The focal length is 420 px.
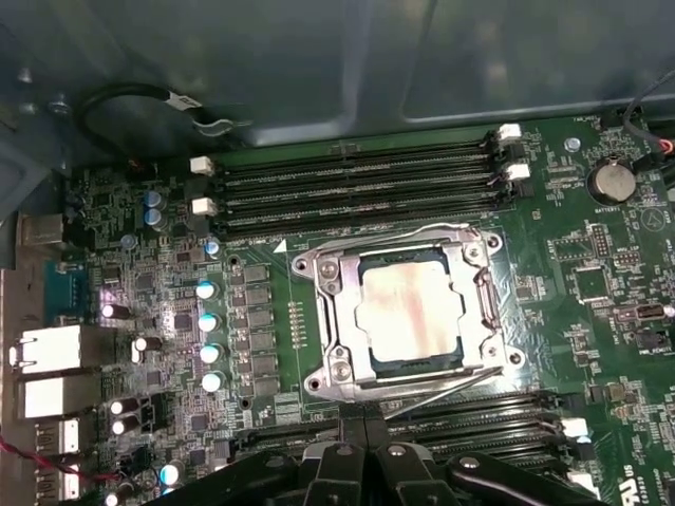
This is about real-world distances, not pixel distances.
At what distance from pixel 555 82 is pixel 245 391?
200mm

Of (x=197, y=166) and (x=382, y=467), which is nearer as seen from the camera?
(x=382, y=467)

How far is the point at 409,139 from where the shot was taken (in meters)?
0.21

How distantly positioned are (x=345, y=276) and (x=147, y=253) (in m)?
0.10

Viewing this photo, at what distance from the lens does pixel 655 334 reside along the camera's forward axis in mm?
196

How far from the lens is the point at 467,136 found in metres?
0.22

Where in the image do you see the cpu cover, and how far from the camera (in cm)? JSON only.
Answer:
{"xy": [335, 316], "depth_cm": 19.2}

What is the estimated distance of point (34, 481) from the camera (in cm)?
16.4

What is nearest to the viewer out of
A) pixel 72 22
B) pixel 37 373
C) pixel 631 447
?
pixel 72 22

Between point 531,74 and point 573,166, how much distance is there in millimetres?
59

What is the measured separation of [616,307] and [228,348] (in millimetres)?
186

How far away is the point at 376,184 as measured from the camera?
0.21m

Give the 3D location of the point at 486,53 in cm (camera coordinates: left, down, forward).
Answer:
(-5.9, -7.8, 16.5)

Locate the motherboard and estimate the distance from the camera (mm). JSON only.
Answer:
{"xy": [592, 285], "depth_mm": 203}

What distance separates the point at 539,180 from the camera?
0.700 feet

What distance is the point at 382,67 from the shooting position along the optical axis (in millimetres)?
166

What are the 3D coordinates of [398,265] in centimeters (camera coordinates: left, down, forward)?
(-2.8, 0.6, 19.4)

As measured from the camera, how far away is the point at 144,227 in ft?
0.67

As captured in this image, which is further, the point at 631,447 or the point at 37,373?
the point at 631,447
